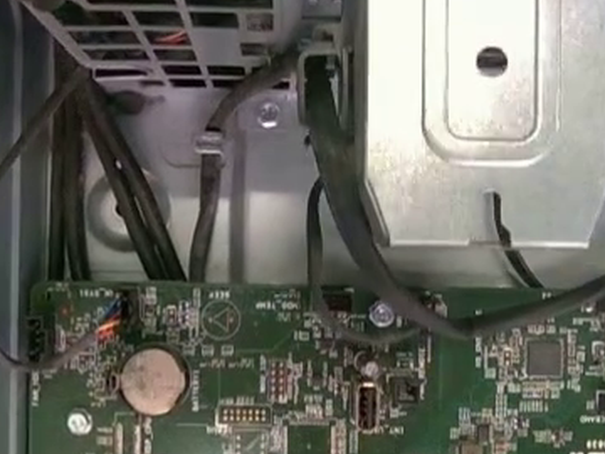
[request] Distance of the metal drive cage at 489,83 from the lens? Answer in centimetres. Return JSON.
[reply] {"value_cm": 13.3}
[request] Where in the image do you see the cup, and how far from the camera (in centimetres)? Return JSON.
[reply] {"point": null, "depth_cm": null}
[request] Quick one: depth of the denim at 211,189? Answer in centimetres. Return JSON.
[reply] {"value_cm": null}
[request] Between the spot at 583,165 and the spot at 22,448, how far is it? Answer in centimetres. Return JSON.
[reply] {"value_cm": 18.1}
